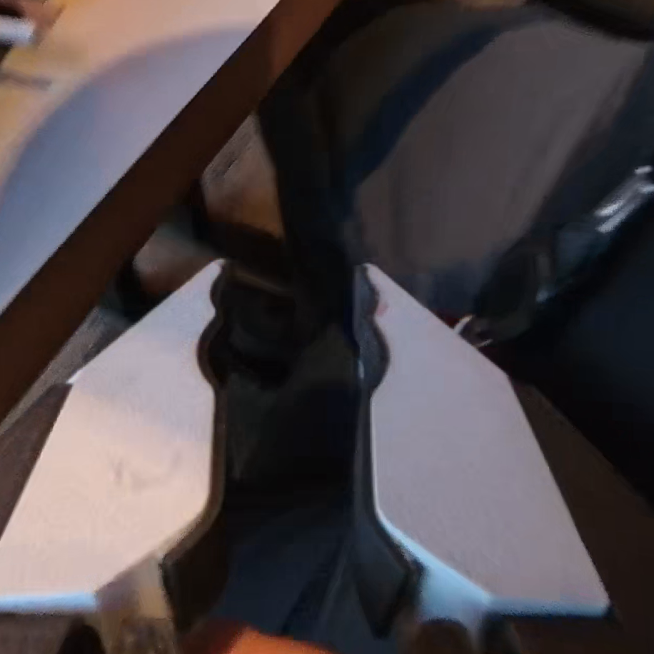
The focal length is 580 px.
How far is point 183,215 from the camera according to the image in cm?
94.6

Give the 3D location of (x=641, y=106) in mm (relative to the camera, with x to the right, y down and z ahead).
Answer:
(93, -65, 175)

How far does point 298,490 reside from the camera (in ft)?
0.764

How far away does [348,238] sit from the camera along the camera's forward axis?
32.0 centimetres

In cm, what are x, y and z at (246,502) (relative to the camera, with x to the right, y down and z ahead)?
(-3.3, 7.1, 23.2)

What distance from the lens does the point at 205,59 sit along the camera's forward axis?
0.645 ft

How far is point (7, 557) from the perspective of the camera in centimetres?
6.6

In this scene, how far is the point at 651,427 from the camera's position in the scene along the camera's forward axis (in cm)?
14.8

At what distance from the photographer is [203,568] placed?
0.236 feet

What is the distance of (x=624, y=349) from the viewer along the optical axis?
6.23 inches

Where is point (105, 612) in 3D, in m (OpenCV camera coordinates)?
(-0.024, 0.031, 0.062)

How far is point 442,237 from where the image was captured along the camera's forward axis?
288 mm
